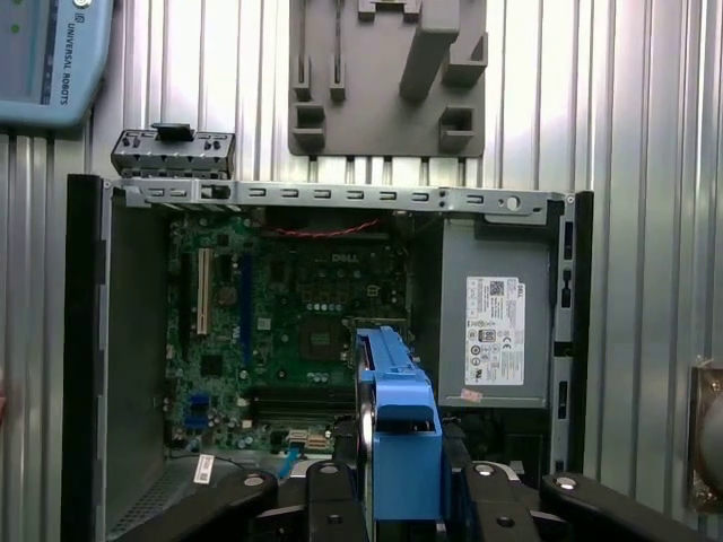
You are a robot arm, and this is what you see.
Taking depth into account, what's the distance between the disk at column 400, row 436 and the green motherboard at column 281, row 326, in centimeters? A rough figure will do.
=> 33
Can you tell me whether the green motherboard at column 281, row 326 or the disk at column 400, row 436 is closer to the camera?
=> disk
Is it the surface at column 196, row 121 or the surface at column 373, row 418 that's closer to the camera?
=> surface at column 373, row 418
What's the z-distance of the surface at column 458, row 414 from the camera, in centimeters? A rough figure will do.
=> 47
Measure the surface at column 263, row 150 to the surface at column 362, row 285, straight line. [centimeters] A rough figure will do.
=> 18
